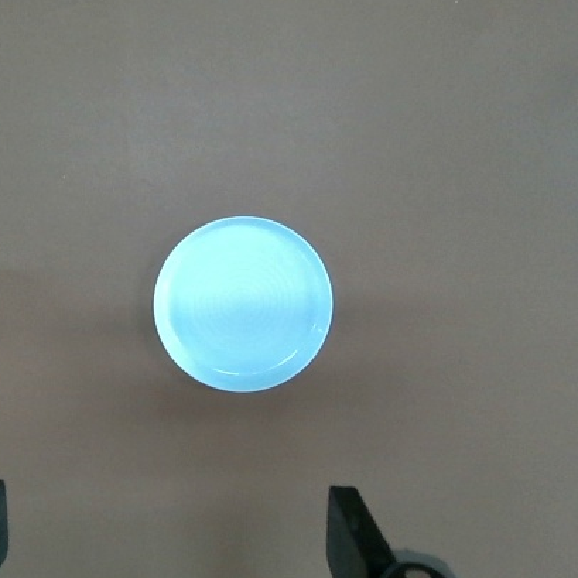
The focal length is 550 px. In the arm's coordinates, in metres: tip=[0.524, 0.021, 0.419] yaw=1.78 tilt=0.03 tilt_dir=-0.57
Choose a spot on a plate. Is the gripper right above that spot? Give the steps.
Plate: pixel (243, 297)
Going straight down, the gripper lands at: (203, 300)
Offset right in the picture ~ 0.043 m
Offset up in the picture ~ 0.003 m
Picture right, in the arm's axes = (cos(yaw), sin(yaw)) = (cos(1.78), sin(1.78)) = (-0.208, 0.978)
Picture up, in the arm's axes = (-sin(yaw), cos(yaw)) = (-0.978, -0.208)
Move = offset right * picture right + offset up * picture up = 0.043 * (-0.208, 0.978) + 0.003 * (-0.978, -0.208) = (-0.012, 0.041) m
New position = tip + move = (0.524, 0.021) + (-0.012, 0.041) = (0.512, 0.062) m
Distance to move = sqrt((-0.012)**2 + 0.041**2) = 0.043 m
Lined up (within 0.02 m)? 0.043 >= 0.02, so no
